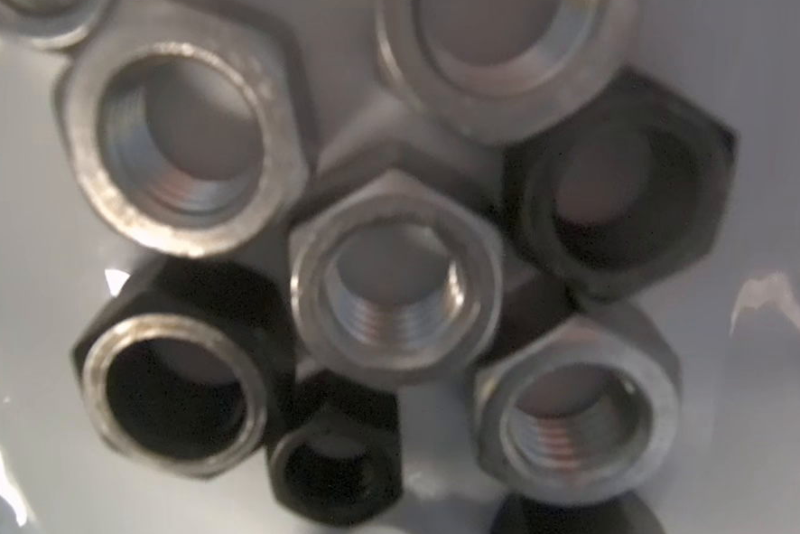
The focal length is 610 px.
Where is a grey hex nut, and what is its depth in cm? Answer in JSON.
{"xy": [388, 324], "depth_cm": 7.7}
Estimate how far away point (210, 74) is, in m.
0.066
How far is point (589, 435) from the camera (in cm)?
8.1
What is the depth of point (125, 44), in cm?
6.1
